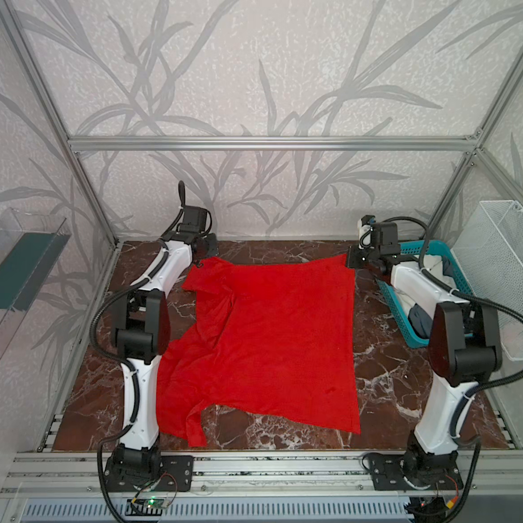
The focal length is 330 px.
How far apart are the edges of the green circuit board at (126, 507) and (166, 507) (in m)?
0.088
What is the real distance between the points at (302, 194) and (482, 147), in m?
0.543
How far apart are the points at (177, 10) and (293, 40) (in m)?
0.275
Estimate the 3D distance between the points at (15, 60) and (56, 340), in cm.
71.8
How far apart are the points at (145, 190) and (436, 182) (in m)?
0.986
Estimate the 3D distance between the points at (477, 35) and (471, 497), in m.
1.063
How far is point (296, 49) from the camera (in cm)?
80.9
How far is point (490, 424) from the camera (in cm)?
82.6
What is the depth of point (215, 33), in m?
0.782
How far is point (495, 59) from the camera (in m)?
0.825
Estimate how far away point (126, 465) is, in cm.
65.2
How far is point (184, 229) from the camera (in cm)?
82.8
